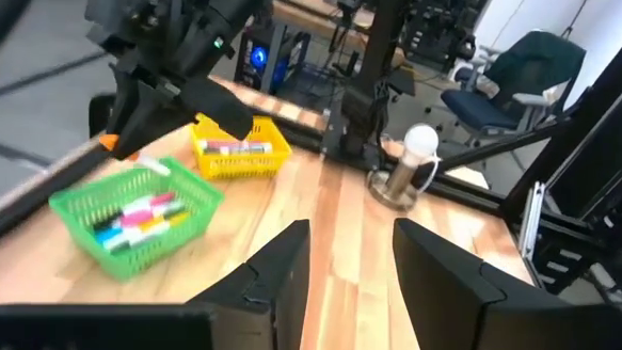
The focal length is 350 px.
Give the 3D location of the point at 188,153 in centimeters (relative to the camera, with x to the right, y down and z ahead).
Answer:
(-20.7, -3.7, 59.2)

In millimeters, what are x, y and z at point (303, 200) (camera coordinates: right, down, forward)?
(-12, 42, 583)

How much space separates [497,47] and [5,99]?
15.023 ft

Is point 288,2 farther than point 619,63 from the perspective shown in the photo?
Yes

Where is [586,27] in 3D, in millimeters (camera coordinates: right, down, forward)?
(3008, -1615, 3635)

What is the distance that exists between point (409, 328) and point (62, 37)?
3.315 m

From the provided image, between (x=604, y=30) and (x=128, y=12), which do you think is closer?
(x=128, y=12)

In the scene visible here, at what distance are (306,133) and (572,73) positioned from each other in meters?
2.328

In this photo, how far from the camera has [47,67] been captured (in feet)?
7.637

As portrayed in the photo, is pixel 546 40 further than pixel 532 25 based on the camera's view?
No

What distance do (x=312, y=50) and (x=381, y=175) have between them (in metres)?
2.831

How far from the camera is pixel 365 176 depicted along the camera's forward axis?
70.0 cm

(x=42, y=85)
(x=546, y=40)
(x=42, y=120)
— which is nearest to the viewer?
(x=42, y=120)

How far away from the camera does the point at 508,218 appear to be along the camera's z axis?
0.712 m

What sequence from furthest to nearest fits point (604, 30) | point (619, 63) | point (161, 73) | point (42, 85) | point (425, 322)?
1. point (604, 30)
2. point (42, 85)
3. point (619, 63)
4. point (161, 73)
5. point (425, 322)

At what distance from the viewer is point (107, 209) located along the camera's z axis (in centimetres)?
42.9

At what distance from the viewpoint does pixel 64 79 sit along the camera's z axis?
89.54 inches

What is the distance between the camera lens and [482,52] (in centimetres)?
328.3

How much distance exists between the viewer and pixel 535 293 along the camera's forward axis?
0.061m

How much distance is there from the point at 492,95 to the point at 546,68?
0.400 metres

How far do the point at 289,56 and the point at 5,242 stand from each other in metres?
2.447

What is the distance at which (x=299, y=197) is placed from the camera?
0.585m

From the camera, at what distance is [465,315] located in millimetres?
64
